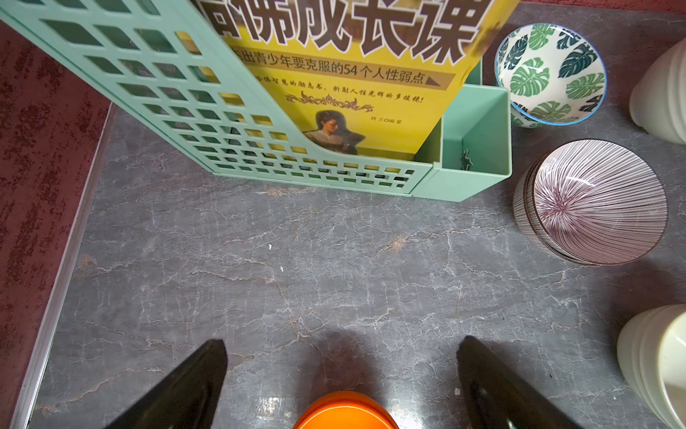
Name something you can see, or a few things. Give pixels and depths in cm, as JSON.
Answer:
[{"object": "green rack", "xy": [148, 92], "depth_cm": 16.5}]

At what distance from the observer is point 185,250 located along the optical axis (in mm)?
294

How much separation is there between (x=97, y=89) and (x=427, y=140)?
26.5cm

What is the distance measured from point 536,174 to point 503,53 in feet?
0.504

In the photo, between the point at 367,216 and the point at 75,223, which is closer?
the point at 367,216

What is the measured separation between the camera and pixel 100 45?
13.2cm

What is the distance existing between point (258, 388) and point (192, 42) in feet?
0.982

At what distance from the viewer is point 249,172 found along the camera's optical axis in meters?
0.292

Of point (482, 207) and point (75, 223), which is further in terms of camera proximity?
point (75, 223)

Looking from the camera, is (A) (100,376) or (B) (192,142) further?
(A) (100,376)

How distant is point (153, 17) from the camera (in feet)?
0.357

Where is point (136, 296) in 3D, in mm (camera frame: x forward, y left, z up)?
(285, 242, -93)

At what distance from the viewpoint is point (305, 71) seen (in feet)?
0.492

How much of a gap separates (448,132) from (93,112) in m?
0.513

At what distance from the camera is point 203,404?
8.2 centimetres

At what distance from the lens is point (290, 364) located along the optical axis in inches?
10.60

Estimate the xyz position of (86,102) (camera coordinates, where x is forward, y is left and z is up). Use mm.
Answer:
(351, 372, 151)

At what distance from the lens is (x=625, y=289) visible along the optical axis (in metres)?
0.280
